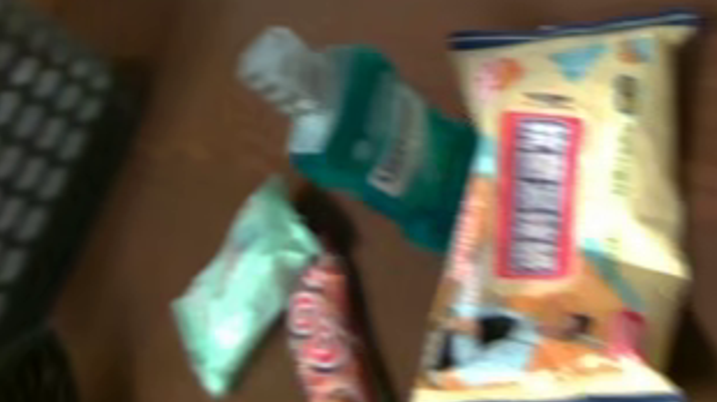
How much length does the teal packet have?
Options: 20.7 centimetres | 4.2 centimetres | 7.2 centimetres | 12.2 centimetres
12.2 centimetres
